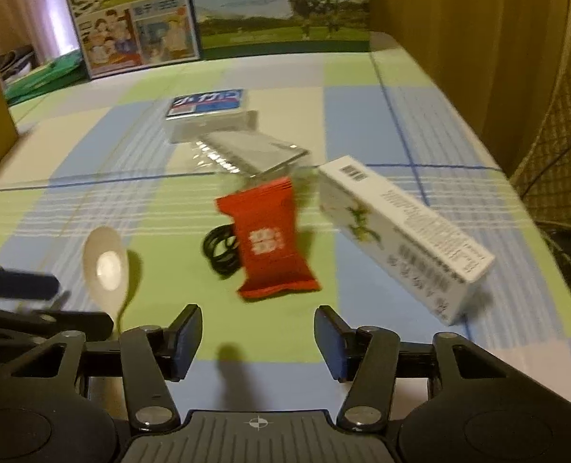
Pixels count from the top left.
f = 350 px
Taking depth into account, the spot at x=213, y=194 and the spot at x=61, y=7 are 163.9 cm apart.
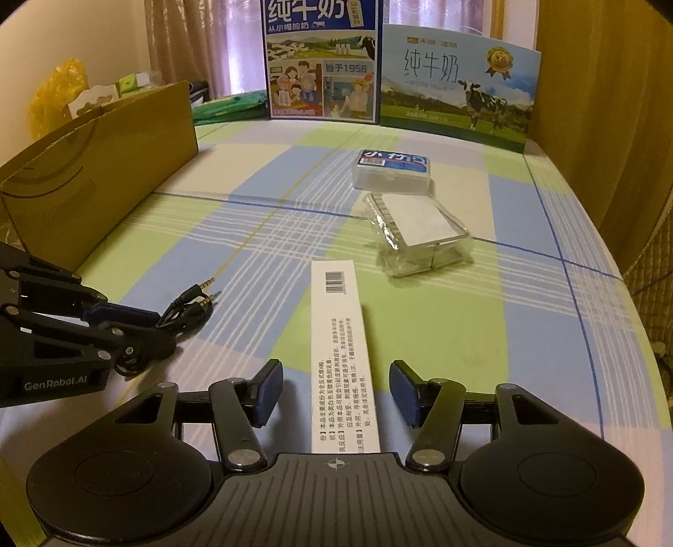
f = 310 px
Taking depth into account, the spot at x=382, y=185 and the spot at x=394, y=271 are 13.3 cm apart.
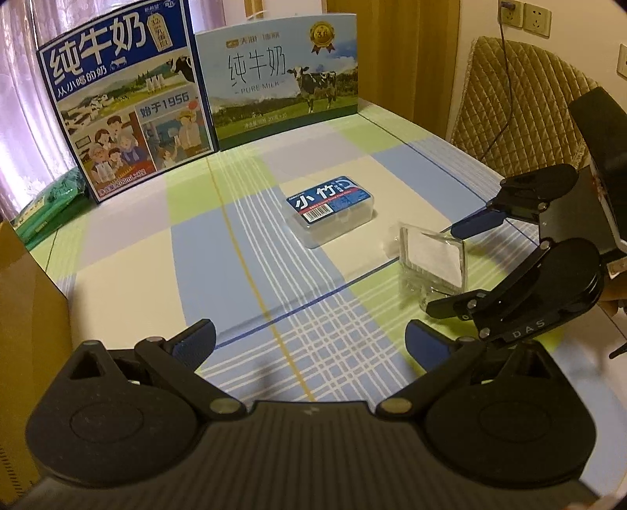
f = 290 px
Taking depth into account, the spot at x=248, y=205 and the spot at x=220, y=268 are 9.8 cm apart.
